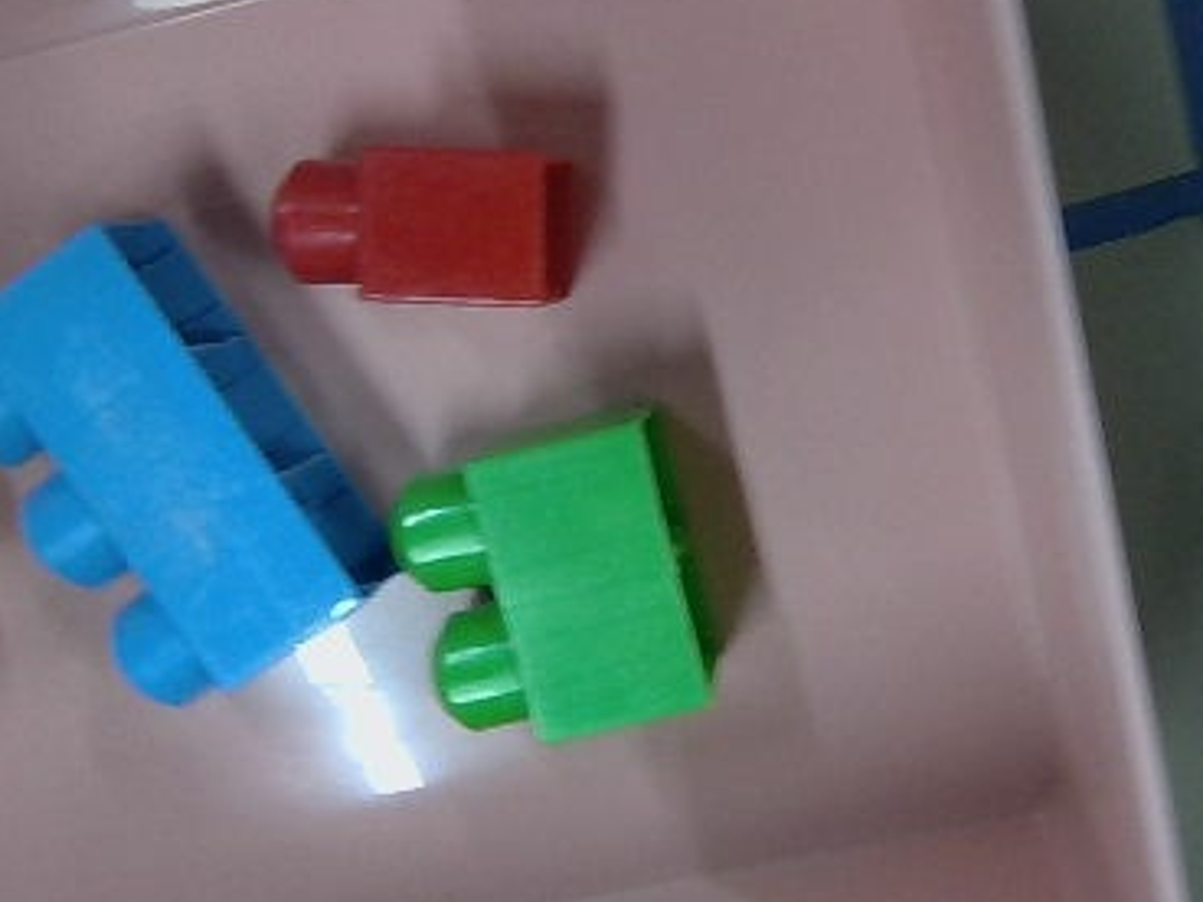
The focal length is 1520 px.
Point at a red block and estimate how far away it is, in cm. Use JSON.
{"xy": [406, 223], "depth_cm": 30.9}
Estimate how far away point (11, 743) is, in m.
0.359
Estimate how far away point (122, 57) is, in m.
0.334
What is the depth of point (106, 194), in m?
0.339
